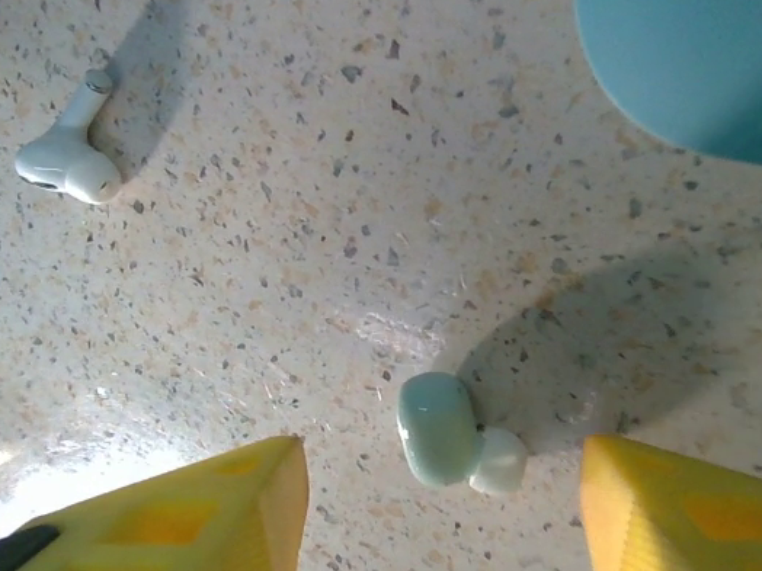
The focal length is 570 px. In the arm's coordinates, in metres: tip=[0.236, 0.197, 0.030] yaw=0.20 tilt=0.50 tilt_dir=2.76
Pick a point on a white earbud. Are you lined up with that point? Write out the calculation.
White earbud: pixel (67, 162)
Where the gripper would land: (466, 435)
Error right in the image ~ -0.100 m
Error up in the image ~ 0.049 m
Image right, in the arm's axes = (cos(yaw), sin(yaw)) = (cos(0.20), sin(0.20)) = (0.980, 0.199)
Image up, in the arm's axes = (-sin(yaw), cos(yaw)) = (-0.199, 0.980)
Move = error right * image right + error up * image up = -0.100 * (0.980, 0.199) + 0.049 * (-0.199, 0.980) = (-0.108, 0.028) m
Target = tip + move = (0.236, 0.197) + (-0.108, 0.028) = (0.128, 0.225) m
Distance to move = sqrt((-0.108)**2 + 0.028**2) = 0.112 m
Lined up (within 0.02 m)? 0.112 >= 0.02, so no
